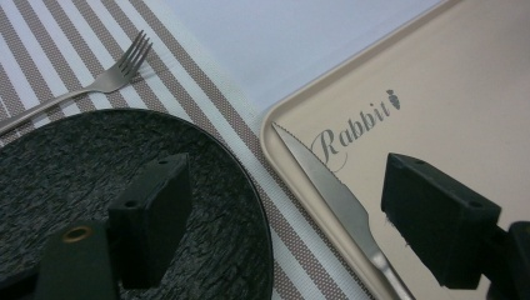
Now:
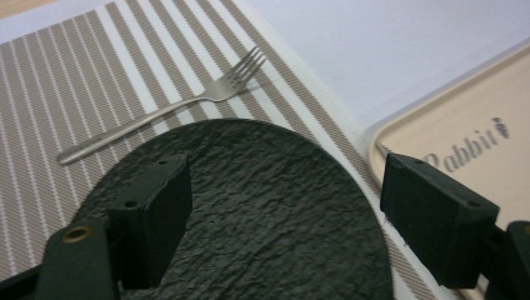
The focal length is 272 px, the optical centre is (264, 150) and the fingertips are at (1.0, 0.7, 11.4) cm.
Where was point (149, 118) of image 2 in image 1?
[28, 114]
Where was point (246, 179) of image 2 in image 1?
[132, 171]
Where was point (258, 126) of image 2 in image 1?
[141, 115]
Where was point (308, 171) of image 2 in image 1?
[196, 157]
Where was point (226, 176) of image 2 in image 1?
[110, 171]
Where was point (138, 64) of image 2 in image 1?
[17, 56]
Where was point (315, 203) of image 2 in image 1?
[201, 189]
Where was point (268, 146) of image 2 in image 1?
[152, 135]
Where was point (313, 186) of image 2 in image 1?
[200, 173]
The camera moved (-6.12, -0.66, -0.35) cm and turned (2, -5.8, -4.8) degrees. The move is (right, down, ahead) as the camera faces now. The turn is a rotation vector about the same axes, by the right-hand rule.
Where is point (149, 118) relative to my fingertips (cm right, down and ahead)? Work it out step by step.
In image 1: (28, 114)
Lens distortion: small
Corrected for the turn = (28, 114) rotated by (-2, 5.8, 4.8) degrees = (76, 109)
Parallax in x = 76 - 149 = -73 px
Pixels from centre = 76 - 264 = -188 px
Depth = (focal length * move right - pixels from centre * move ahead) / parallax = (272 * (-6.12) - (-188) * (-0.35)) / (-73) = (-1664.64 - 65.8) / (-73) = -1730.44 / (-73) = 23.7 cm
Right of the camera = (x - centre x) * depth / focal length = (149 - 264) * 23.7 / 272 = -10.0 cm
Down from the camera = (y - centre y) * depth / focal length = (118 - 150) * 23.7 / 272 = -2.8 cm
From the fingertips = (right, down, depth) - fingertips = (-10.0, -2.8, 23.7) - (1.0, 0.7, 11.4) = (-11.0, -3.5, 12.3) cm
Between the fingers? no
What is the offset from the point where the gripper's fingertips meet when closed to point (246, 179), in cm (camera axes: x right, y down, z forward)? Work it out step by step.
In image 1: (132, 171)
Lens distortion: small
Corrected for the turn = (132, 171) rotated by (-2, 5.8, 4.8) degrees = (163, 170)
Parallax in x = 163 - 246 = -83 px
Pixels from centre = 163 - 264 = -101 px
Depth = (focal length * move right - pixels from centre * move ahead) / parallax = (272 * (-6.12) - (-101) * (-0.35)) / (-83) = (-1664.64 - 35.35) / (-83) = -1699.99 / (-83) = 20.5 cm
Right of the camera = (x - centre x) * depth / focal length = (246 - 264) * 20.5 / 272 = -1.4 cm
Down from the camera = (y - centre y) * depth / focal length = (179 - 150) * 20.5 / 272 = 2.2 cm
From the fingertips = (right, down, depth) - fingertips = (-1.4, 2.2, 20.5) - (1.0, 0.7, 11.4) = (-2.4, 1.5, 9.1) cm
Between the fingers? no
